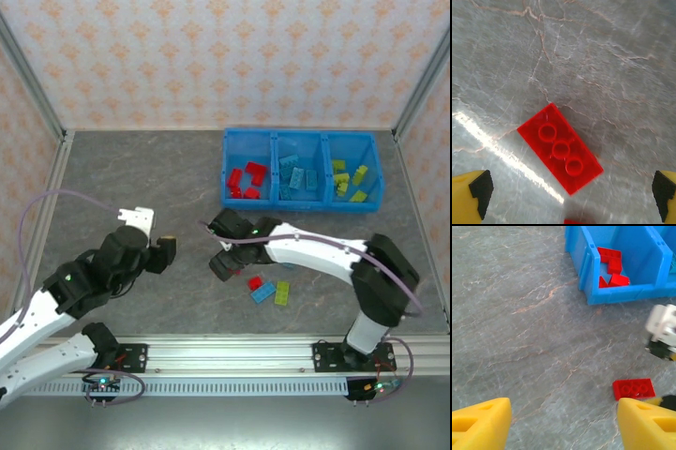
[request] Measured only along the gripper's pointing direction, how far away from the fingertips is the red brick located at (560, 149)? Use a full sentence.
[reply] Projected onto the approach axis, the distance from the fingertips to the red brick located at (560, 149) comes to 4.0 centimeters.
[request] State the lateral offset of the red brick located at (560, 149) with respect to the gripper tips. Use a full sentence.
[reply] With respect to the gripper tips, the lateral displacement of the red brick located at (560, 149) is 0.8 centimeters left.
